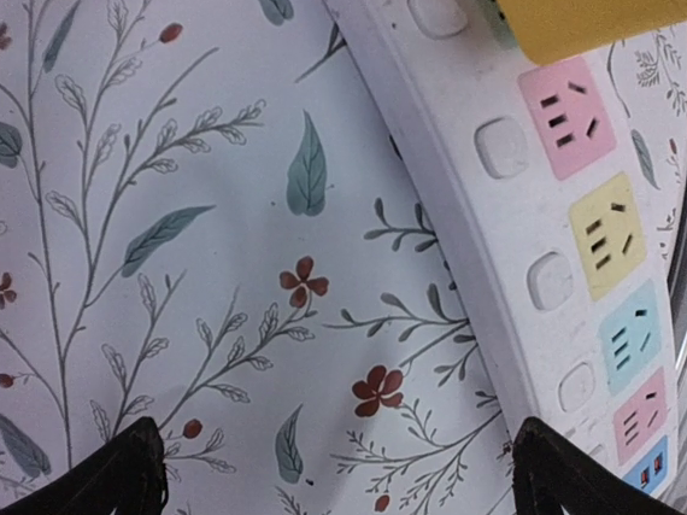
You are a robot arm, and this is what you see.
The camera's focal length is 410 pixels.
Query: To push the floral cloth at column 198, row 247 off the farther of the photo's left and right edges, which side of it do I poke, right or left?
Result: left
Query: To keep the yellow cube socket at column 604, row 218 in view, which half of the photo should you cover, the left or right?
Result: left
